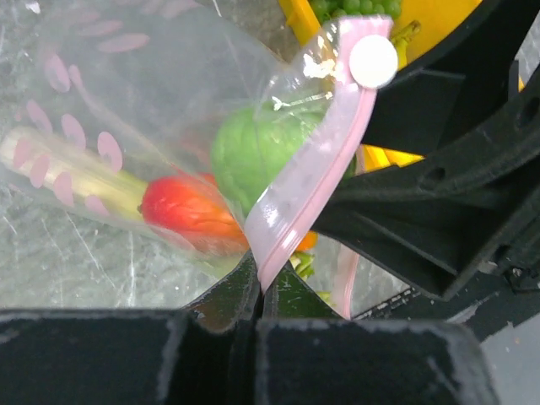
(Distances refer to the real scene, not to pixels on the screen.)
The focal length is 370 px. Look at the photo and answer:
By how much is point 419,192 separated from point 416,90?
7.2 centimetres

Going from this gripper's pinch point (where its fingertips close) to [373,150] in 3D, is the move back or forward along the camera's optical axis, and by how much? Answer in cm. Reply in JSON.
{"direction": "forward", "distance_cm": 24.3}

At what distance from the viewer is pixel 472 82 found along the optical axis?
0.153 metres

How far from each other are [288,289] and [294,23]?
1.351ft

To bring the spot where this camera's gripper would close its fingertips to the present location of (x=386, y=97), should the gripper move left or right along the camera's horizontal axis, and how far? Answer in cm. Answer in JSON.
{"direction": "right", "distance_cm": 5.5}

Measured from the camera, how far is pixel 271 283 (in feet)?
0.326

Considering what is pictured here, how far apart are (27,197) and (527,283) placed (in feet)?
2.096

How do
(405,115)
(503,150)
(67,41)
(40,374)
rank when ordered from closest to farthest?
(40,374), (503,150), (405,115), (67,41)

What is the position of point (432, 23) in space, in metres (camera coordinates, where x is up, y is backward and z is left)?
(0.249, -0.494, -0.226)

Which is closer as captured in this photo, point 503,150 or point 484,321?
point 503,150

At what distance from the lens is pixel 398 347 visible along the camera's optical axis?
0.032 metres

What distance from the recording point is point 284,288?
0.306ft

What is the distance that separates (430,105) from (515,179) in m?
0.079

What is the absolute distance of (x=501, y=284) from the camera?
19.70 inches

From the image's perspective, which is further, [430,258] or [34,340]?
[430,258]

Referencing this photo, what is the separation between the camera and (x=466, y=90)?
6.17 inches

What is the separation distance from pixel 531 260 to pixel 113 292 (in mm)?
358

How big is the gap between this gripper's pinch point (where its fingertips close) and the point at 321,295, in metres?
0.294

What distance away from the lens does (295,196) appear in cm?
11.3

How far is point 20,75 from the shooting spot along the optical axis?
0.363 metres

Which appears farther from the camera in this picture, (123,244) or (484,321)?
(484,321)

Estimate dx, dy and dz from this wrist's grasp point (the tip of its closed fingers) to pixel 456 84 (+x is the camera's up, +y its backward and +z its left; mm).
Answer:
(70, -6, -81)

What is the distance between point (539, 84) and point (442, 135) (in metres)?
0.100

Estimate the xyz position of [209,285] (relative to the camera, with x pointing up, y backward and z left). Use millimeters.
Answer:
(-90, -399, 65)

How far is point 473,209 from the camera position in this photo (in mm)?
123

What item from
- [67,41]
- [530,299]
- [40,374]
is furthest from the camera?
[530,299]

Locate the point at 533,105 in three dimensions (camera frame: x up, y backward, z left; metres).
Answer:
(0.023, -0.084, -0.063)
